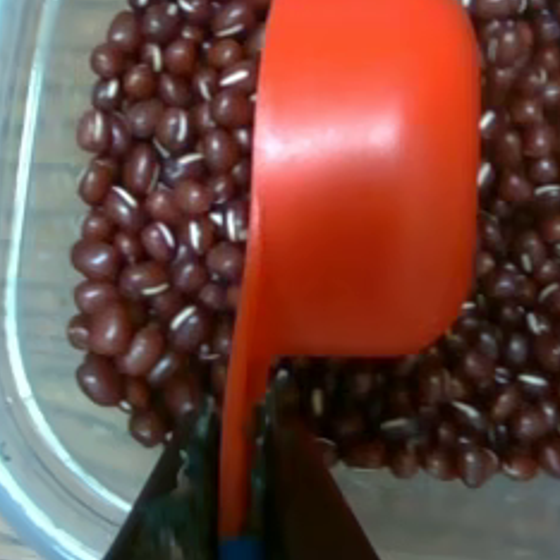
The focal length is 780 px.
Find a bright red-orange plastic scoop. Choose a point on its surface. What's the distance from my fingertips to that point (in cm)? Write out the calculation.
Where the fingertips would meet: at (257, 453), depth ≈ 9.5 cm
Bright red-orange plastic scoop: at (364, 163), depth ≈ 9.8 cm
Ahead = object depth − fingertip depth = 9.8 − 9.5 = 0.3 cm
Right of the fingertips ≈ 1.3 cm
Down from the fingertips ≈ -3.5 cm
Straight-line distance = √(ahead² + right² + down²) = √(0.3² + 1.3² + (-3.5)²) = 3.7 cm
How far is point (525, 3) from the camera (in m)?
0.14
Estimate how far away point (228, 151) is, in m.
0.13
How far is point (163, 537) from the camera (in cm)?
6.3
